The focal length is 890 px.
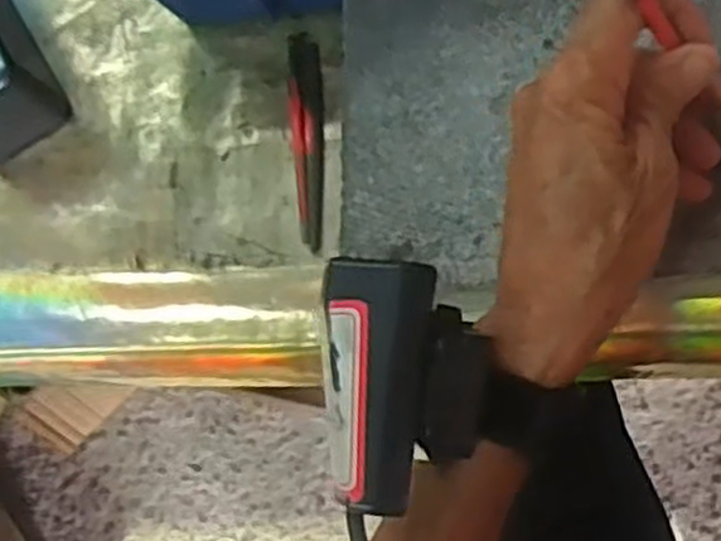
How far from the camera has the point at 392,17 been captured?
1.255 ft

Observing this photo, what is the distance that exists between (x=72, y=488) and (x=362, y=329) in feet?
2.815

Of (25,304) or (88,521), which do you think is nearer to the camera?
(25,304)

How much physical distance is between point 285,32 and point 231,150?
6.5cm

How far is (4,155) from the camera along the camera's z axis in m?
0.472

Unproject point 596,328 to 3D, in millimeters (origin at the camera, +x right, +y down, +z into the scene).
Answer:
(70, 17, 254)

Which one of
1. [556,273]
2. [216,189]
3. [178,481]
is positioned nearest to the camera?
[556,273]

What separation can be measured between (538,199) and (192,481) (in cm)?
80.1

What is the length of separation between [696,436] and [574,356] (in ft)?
2.263

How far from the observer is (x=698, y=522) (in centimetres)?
84.3

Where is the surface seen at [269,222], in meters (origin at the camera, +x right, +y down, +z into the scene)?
(-0.041, -0.021, 0.437)

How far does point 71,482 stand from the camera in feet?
3.323

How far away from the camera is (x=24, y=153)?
0.477 m

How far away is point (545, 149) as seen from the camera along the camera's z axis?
10.25 inches

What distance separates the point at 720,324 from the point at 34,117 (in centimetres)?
34.4

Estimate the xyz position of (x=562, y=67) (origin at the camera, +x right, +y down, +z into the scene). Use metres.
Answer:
(0.059, -0.058, 0.258)

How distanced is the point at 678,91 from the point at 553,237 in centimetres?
6.6

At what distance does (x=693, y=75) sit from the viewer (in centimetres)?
27.6

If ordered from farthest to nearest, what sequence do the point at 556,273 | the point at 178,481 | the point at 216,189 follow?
the point at 178,481, the point at 216,189, the point at 556,273

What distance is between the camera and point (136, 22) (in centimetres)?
47.9

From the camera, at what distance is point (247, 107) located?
1.494ft

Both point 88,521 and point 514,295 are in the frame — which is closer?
point 514,295

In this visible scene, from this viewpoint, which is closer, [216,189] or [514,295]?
[514,295]
